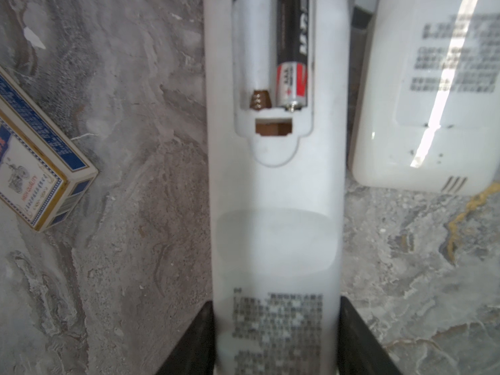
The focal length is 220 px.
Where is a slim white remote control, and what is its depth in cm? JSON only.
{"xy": [277, 191], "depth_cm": 7.2}
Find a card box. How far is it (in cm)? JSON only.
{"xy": [20, 139], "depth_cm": 12.2}
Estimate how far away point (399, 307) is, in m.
0.132
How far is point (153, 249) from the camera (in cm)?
15.7
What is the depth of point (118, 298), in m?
0.187
